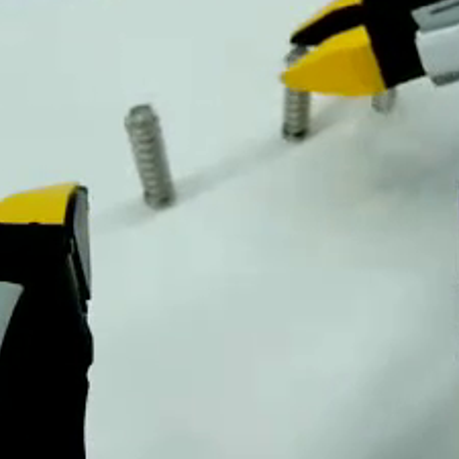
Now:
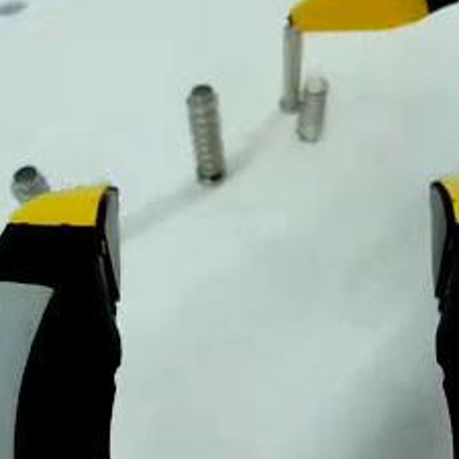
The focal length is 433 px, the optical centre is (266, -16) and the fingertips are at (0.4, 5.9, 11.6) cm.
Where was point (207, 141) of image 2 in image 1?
[297, 99]
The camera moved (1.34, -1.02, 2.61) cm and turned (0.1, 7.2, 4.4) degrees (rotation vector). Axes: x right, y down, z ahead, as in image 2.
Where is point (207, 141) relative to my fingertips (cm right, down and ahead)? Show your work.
Same point in image 1: (297, 99)
Lens distortion: too large to triangulate
Depth by eye ≈ 20.4 cm
Right of the camera ≈ -3.0 cm
Down from the camera ≈ 7.8 cm
From the fingertips = (right, down, depth) - fingertips = (-3.0, 7.8, 20.4) - (0.4, 5.9, 11.6) = (-3.4, 1.9, 8.8) cm
If I closed now, would that point be between the fingertips? no
